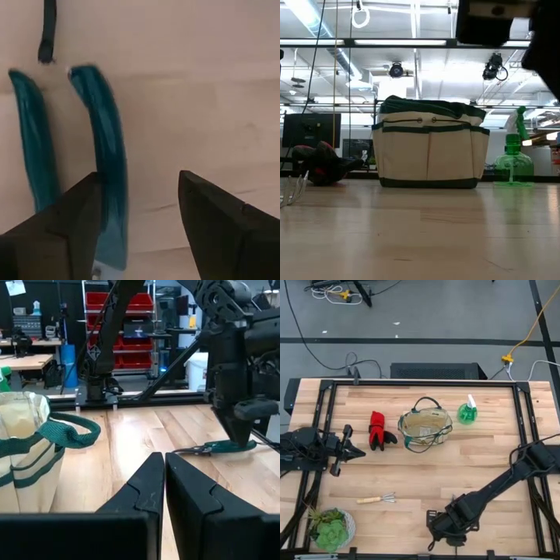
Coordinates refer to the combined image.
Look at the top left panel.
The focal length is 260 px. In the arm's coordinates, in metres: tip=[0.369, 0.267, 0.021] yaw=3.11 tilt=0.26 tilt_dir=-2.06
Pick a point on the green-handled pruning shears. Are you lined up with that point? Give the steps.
Green-handled pruning shears: at (103, 145)
Spot straight below the gripper: (131, 166)
Gap right in the image ≈ -0.016 m
Gap up in the image ≈ 0.014 m
Image right, in the arm's axes = (cos(yaw), sin(yaw)) = (cos(3.11), sin(3.11)) = (-1.000, 0.032)
Image up, in the arm's axes = (-sin(yaw), cos(yaw)) = (-0.032, -1.000)
Move = gap right * image right + gap up * image up = -0.016 * (-1.000, 0.032) + 0.014 * (-0.032, -1.000) = (0.016, -0.015) m
Goal = tip + move = (0.369, 0.267) + (0.016, -0.015) = (0.385, 0.252) m
Distance to move = sqrt(0.016^2 + (-0.015)^2) = 0.022 m
Lined up (within 0.02 m)? 0.022 >= 0.02, so no
